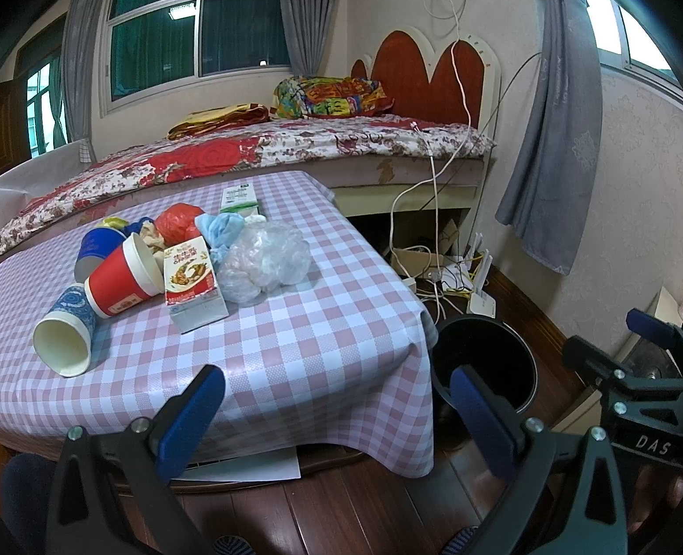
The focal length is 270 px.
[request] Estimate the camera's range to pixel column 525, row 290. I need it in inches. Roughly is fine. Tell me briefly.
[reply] Looks like 33 in.
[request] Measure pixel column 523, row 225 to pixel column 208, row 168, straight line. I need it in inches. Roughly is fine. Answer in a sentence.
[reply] My estimate is 34 in.
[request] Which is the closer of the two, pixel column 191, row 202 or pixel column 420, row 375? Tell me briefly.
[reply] Closer: pixel column 420, row 375
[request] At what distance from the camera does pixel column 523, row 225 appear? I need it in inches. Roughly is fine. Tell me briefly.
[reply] About 26 in.
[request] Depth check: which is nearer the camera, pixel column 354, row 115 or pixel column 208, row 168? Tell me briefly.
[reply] Pixel column 208, row 168.
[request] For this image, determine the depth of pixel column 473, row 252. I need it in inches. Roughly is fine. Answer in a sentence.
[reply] Pixel column 473, row 252 sits about 41 in away.
